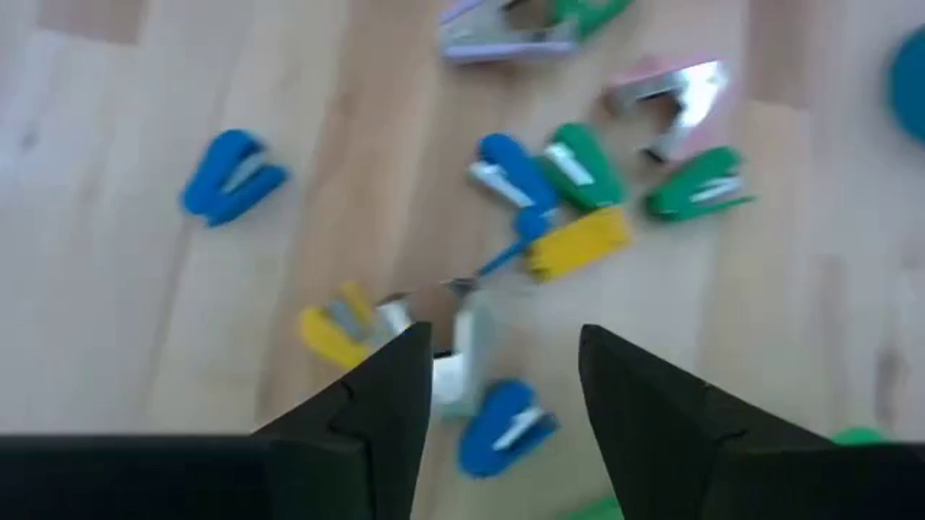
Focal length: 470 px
Measuring x from the photo's centre, increasing to the right, is the blue stapler remover at pixel x=236, y=179's horizontal error positive or negative?
Answer: negative
Suppose the robot is aiming for the blue stapler remover at pixel x=236, y=179 but is positioned above the pink stapler remover at pixel x=691, y=80 by mistake. To fix this, should it move left or right?
Answer: left
